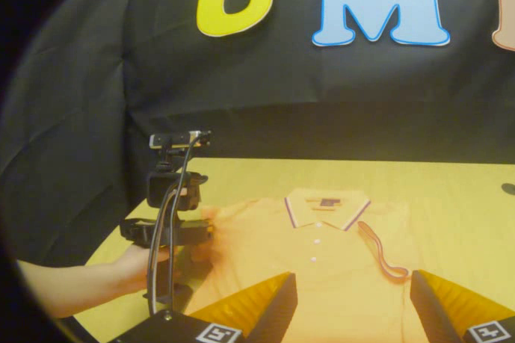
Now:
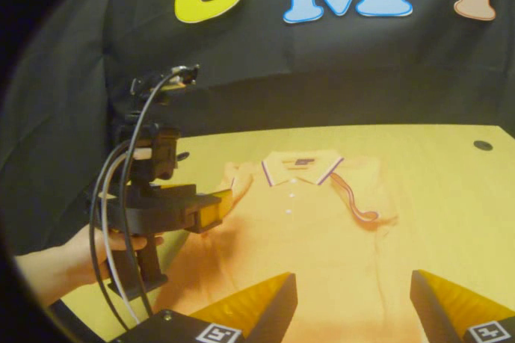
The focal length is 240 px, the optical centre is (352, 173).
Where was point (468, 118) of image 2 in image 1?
[496, 157]
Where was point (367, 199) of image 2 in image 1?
[394, 248]
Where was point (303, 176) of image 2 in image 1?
[329, 220]
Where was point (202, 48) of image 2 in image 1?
[226, 66]
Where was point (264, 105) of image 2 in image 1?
[288, 132]
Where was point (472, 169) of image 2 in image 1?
[498, 214]
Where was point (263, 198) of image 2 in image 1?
[286, 240]
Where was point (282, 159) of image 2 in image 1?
[307, 197]
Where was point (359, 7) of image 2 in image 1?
[394, 33]
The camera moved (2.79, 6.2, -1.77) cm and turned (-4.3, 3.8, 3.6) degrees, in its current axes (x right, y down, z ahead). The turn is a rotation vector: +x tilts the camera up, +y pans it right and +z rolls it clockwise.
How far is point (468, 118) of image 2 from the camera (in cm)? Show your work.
In image 1: (496, 157)
Lens distortion: too large to triangulate
Estimated depth ≈ 69.1 cm
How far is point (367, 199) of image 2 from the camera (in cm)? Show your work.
In image 1: (394, 248)
Lens distortion: too large to triangulate
Estimated depth ≈ 39.2 cm
